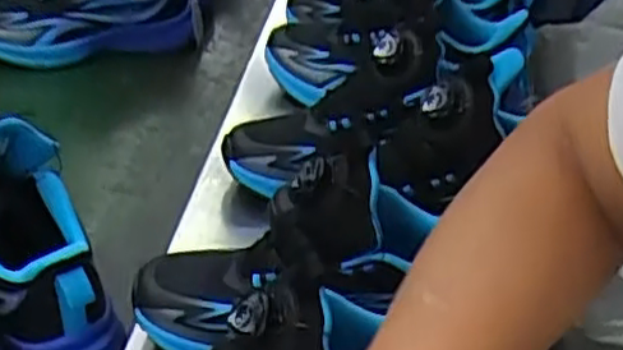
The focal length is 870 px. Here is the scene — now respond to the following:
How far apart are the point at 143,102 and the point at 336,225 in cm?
38.7

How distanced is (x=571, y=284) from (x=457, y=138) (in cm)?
25.8

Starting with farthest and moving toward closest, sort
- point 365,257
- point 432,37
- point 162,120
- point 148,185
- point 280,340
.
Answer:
point 162,120
point 148,185
point 432,37
point 365,257
point 280,340

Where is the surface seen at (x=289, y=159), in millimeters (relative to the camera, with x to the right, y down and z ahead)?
(-17, -12, 663)

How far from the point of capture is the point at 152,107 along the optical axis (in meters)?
0.818

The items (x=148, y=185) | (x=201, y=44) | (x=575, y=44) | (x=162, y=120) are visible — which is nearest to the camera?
(x=148, y=185)

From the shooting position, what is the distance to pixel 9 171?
1.841ft

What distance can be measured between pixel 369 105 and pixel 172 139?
0.666 feet

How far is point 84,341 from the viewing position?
531 millimetres

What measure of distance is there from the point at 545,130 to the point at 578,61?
1.097 meters

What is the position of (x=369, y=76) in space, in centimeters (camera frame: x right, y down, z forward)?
(4.3, -7.3, 64.5)

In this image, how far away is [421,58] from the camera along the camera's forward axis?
63.3cm

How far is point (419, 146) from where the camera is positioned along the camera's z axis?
585mm

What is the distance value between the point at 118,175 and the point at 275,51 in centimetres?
18.5

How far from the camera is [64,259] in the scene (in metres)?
0.492

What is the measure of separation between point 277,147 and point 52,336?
225 millimetres

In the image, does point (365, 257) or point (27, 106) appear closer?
point (365, 257)

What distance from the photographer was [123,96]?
800mm

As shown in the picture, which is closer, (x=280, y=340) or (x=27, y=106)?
(x=280, y=340)

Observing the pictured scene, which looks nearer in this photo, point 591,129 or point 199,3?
point 591,129

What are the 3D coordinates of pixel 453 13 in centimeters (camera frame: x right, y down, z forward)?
(11.9, -13.5, 73.6)

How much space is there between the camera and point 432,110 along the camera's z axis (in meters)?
0.578

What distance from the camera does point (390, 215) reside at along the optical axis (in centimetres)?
53.7
